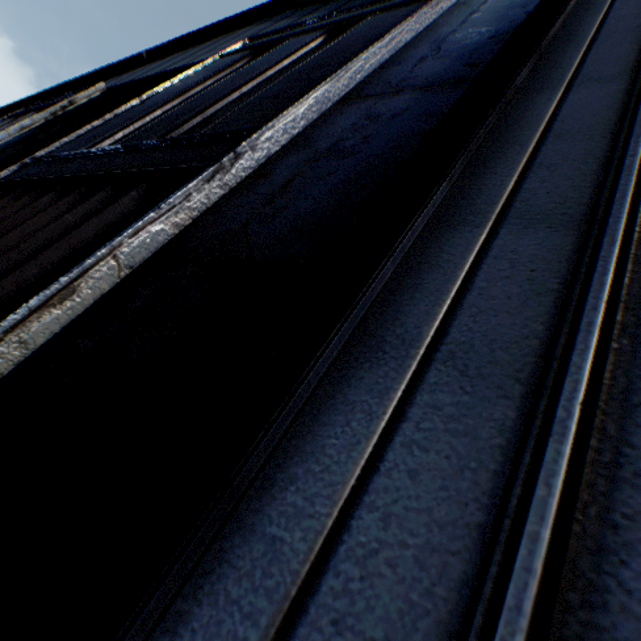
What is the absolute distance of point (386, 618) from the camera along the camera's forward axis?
3.11 ft

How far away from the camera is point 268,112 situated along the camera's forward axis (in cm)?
413

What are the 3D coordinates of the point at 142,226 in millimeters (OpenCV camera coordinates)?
(-1155, -603, 2702)

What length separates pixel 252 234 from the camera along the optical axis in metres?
2.59

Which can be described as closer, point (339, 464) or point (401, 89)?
point (339, 464)

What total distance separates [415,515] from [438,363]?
549 mm

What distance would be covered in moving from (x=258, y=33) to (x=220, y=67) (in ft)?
17.7

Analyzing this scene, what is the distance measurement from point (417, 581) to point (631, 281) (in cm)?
126

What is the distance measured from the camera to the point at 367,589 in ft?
3.28

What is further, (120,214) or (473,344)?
(120,214)

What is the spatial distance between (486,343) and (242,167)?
256cm

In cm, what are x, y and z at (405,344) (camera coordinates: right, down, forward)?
(32, 9, 159)

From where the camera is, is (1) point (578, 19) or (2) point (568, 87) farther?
(1) point (578, 19)

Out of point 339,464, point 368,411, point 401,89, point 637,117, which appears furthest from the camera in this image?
point 401,89

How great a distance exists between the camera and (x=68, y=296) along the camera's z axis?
7.77 feet

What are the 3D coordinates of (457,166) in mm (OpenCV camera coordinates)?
(680, -763, 2181)

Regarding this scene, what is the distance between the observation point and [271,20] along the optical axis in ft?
44.6

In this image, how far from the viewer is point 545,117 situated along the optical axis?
108 inches

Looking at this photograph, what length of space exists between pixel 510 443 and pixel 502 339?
0.42m

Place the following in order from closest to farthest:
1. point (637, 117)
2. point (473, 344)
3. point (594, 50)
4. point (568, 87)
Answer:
point (473, 344) → point (637, 117) → point (568, 87) → point (594, 50)

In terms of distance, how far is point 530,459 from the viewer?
1.15m

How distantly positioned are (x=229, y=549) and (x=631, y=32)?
448 cm

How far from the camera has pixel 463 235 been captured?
202cm
